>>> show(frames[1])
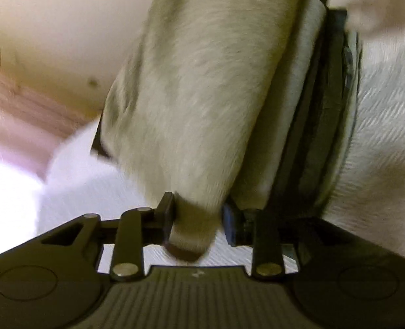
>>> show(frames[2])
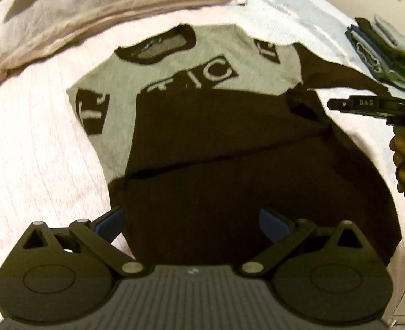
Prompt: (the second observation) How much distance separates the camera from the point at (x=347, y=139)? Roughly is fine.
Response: 29 centimetres.

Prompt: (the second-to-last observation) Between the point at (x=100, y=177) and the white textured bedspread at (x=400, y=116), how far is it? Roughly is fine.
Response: 68 centimetres.

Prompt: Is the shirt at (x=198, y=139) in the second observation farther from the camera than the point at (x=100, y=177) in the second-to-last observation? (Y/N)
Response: N.

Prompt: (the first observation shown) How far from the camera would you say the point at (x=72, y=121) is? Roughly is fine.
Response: 162 centimetres.

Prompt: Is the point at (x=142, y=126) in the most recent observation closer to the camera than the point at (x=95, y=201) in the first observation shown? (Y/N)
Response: Y.

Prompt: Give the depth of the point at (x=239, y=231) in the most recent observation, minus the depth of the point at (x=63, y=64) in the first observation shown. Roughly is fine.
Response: -114 centimetres.

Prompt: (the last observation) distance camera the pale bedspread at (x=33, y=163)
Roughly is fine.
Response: 22 centimetres.

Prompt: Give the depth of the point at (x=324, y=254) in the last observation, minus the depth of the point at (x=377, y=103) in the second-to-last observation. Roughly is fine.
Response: -19 centimetres.

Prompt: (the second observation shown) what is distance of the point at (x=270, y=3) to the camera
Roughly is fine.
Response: 51 centimetres.

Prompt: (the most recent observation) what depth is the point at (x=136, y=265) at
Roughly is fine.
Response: 6 centimetres.

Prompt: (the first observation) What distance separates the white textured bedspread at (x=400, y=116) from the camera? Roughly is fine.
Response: 23 centimetres.

